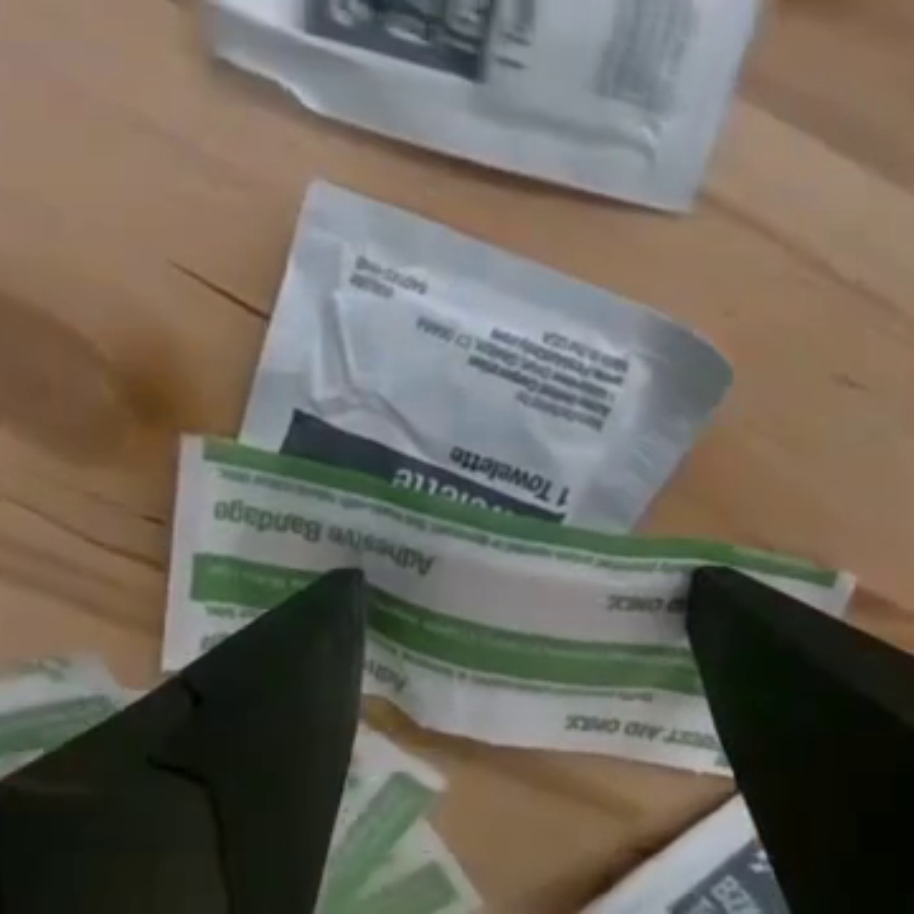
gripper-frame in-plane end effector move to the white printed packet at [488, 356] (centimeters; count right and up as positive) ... (-0.8, 3.3)
